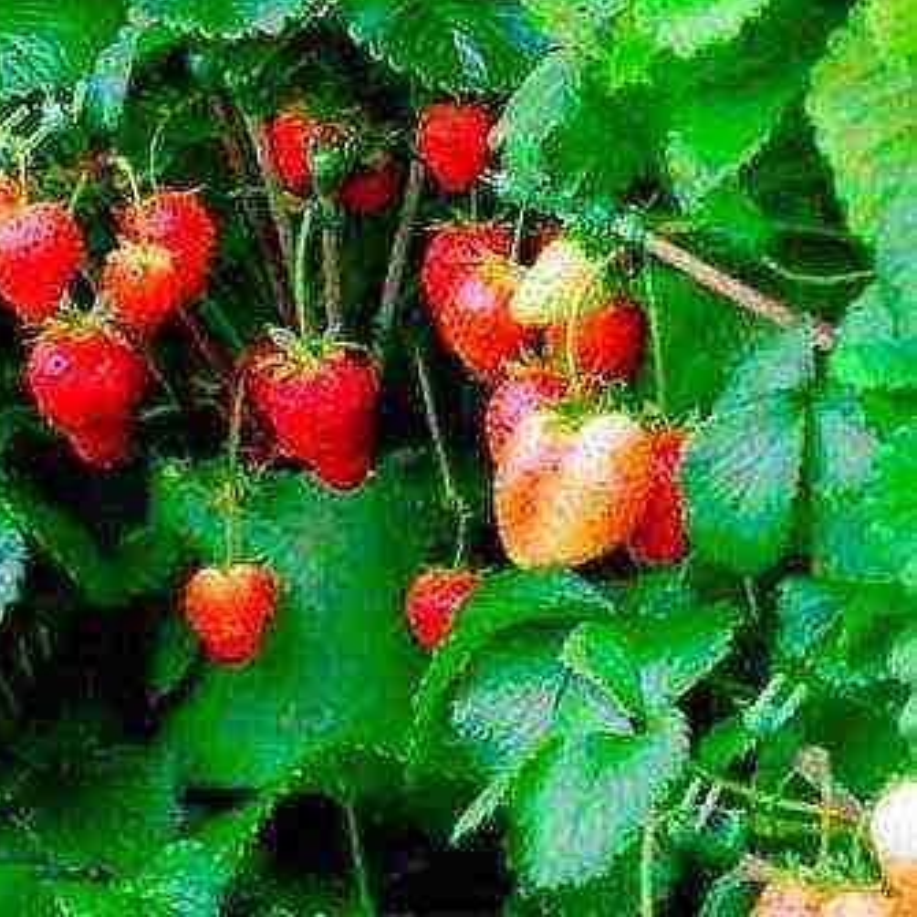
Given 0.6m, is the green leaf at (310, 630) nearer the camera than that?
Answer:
no
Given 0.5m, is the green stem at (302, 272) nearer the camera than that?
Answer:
no
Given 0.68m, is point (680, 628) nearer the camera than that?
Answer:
no
